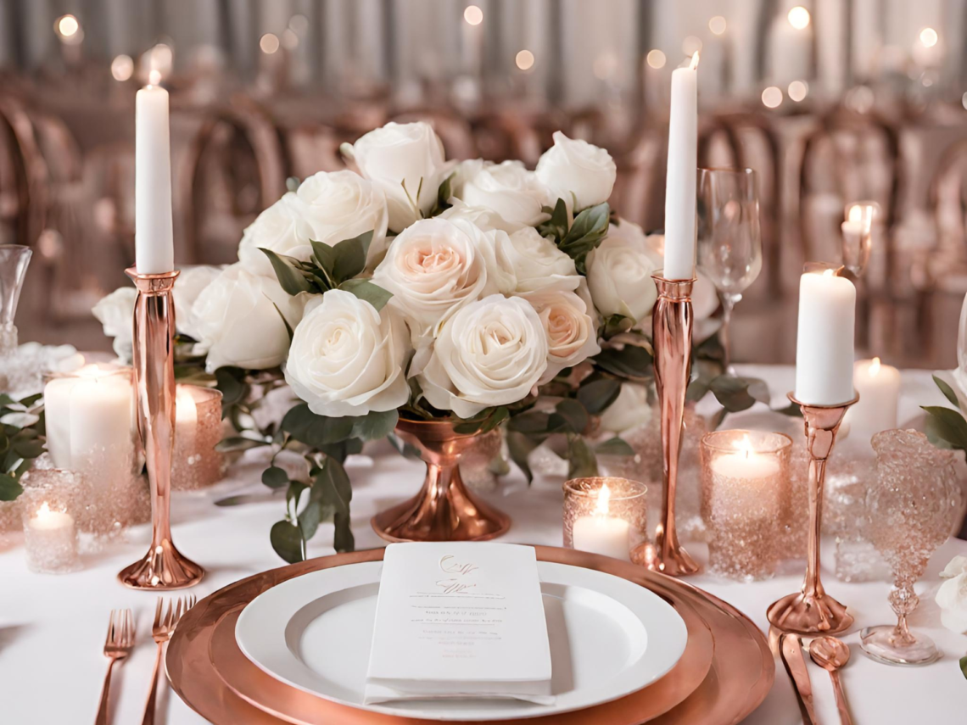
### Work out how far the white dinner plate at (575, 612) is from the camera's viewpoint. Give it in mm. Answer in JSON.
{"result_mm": 1037}

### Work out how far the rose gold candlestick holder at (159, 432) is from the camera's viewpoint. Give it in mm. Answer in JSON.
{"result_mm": 1160}

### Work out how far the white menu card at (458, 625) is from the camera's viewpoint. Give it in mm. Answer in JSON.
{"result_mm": 977}

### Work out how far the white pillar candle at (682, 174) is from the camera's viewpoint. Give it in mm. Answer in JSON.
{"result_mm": 1139}

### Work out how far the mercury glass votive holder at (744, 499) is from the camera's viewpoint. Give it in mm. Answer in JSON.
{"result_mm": 1148}

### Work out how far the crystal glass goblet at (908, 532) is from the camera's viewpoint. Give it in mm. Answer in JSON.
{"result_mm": 1075}

